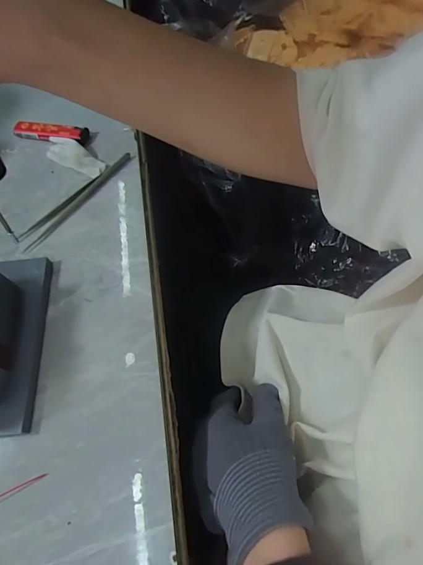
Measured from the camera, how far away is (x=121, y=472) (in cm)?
24.1

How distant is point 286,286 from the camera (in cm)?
41.0

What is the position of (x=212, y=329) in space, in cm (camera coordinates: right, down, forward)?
(0.2, 8.0, 62.7)

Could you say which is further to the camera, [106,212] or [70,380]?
[106,212]

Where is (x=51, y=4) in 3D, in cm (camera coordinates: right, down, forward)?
(-6.9, -11.9, 15.7)

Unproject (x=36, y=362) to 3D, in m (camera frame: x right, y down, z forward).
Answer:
(-0.133, 0.061, 0.279)

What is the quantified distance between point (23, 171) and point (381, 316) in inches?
14.28

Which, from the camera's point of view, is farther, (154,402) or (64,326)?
(64,326)

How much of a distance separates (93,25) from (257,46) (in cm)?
62.1

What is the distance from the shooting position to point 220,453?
0.26 metres

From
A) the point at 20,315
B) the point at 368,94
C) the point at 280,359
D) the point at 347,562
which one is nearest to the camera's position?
the point at 368,94

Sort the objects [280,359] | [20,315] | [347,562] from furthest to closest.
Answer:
[280,359], [20,315], [347,562]

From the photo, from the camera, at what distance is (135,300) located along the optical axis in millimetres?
294

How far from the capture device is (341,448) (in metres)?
0.27

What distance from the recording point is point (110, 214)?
339 millimetres

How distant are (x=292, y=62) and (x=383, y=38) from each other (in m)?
0.16

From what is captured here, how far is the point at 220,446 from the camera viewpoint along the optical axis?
0.26 meters

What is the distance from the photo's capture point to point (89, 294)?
30.3cm

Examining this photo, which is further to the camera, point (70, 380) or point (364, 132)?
point (70, 380)

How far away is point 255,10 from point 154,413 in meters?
0.70

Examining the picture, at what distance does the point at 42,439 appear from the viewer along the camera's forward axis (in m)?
0.25

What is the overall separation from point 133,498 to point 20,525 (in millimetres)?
74

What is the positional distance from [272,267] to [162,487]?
0.42 m
